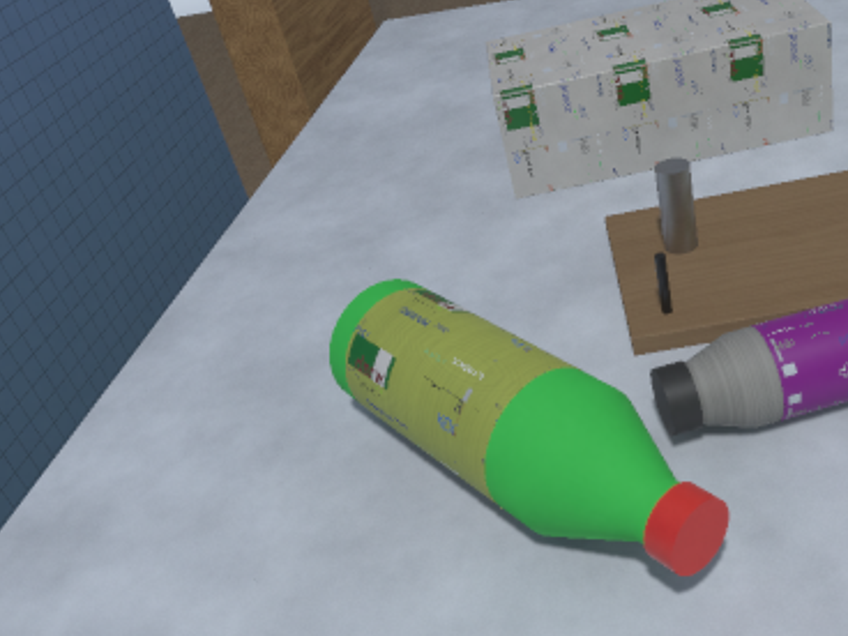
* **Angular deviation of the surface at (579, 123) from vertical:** 0 deg
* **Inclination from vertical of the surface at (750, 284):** 90 deg
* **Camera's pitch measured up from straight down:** 58 deg
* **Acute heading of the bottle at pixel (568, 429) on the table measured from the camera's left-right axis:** 54 deg
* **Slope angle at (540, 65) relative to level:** 0 deg
